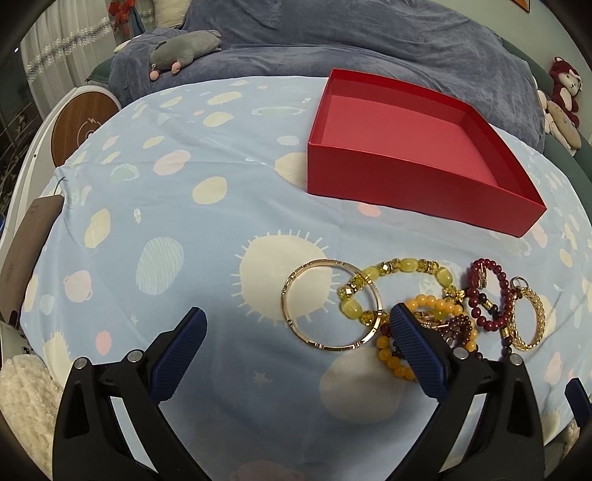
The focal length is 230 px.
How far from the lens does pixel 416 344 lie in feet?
0.255

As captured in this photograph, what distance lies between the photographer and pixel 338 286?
0.457ft

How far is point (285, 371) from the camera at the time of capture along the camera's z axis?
11.1 cm

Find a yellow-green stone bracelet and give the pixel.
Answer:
[400,285]

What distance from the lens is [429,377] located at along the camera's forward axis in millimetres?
62

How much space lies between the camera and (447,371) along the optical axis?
5.6 cm

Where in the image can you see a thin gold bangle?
[331, 303]

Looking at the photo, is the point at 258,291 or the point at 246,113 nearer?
the point at 258,291

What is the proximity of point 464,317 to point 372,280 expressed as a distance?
6.8cm

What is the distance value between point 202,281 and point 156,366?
8.4 centimetres

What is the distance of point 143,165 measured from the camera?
22.0 cm

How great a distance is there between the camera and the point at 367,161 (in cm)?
14.2

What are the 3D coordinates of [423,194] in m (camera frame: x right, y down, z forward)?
(0.098, -0.035, 0.154)

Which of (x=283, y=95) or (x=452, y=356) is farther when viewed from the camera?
(x=283, y=95)

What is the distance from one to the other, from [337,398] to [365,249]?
0.325 ft

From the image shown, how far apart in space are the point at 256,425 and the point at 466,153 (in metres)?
0.364

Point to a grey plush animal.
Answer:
(185, 48)

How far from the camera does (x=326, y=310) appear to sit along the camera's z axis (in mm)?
131

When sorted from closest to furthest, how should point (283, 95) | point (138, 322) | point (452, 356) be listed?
point (452, 356), point (138, 322), point (283, 95)

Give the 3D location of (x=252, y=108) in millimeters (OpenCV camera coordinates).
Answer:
(-63, -189, 284)
